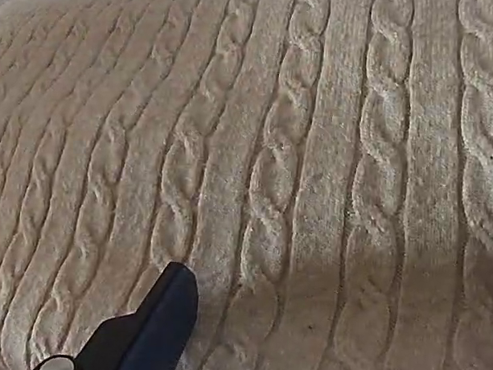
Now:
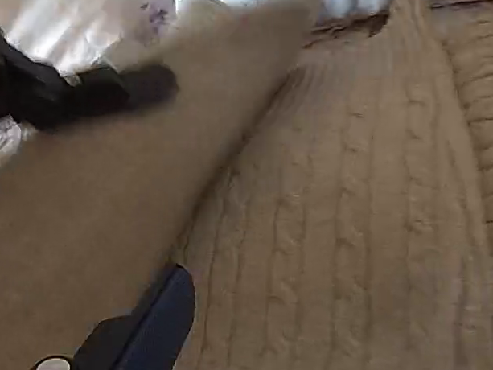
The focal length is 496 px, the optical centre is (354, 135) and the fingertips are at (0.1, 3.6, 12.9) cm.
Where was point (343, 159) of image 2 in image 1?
[460, 47]
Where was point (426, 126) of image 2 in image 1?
out of view
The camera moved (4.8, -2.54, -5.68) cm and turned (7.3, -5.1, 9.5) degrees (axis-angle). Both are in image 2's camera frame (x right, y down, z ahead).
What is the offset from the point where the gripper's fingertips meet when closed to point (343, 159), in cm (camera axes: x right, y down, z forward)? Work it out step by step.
In image 1: (460, 47)
Lens distortion: small
Corrected for the turn = (460, 47) rotated by (-7.3, 5.1, -9.5) degrees = (494, 90)
Shift in x = 494 - 343 = 151 px
Pixels from centre = 494 - 354 = 140 px
Depth = (focal length · move right - pixels from centre · move ahead) / shift = (496 · 4.8 - 140 · (-5.68)) / 151 = (2380.8 - (-795.2)) / 151 = 3176 / 151 = 21.0 cm
Right of the camera = (x - centre x) · depth / focal length = (343 - 354) · 21.0 / 496 = -0.5 cm
Down from the camera = (y - centre y) · depth / focal length = (159 - 135) · 21.0 / 496 = 1.0 cm
From the fingertips = (right, down, depth) - fingertips = (-0.5, 1.0, 21.0) - (0.1, 3.6, 12.9) = (-0.6, -2.6, 8.1) cm
Between the fingers? no
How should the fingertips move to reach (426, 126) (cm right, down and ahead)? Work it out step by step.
In image 1: out of view, so can't triangulate
Depth ≈ 20.2 cm
Right of the camera = (x - centre x) · depth / focal length = (426 - 354) · 20.2 / 496 = 2.9 cm
Down from the camera = (y - centre y) · depth / focal length = (126 - 135) · 20.2 / 496 = -0.4 cm
From the fingertips = (right, down, depth) - fingertips = (2.9, -0.4, 20.2) - (0.1, 3.6, 12.9) = (2.8, -4.0, 7.3) cm
Between the fingers? no
